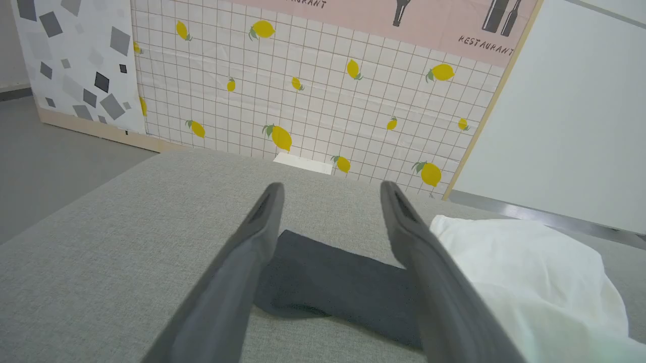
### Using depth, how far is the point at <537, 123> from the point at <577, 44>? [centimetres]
Approximately 31.0 centimetres.

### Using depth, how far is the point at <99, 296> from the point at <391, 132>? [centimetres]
Approximately 88.2 centimetres.

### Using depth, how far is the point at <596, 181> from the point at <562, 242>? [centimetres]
Approximately 128.8 centimetres.

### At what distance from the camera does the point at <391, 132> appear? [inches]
Approximately 36.1 inches.

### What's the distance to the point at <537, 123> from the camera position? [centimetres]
Approximately 100.2 centimetres.

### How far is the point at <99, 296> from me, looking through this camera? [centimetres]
Approximately 19.4 centimetres.

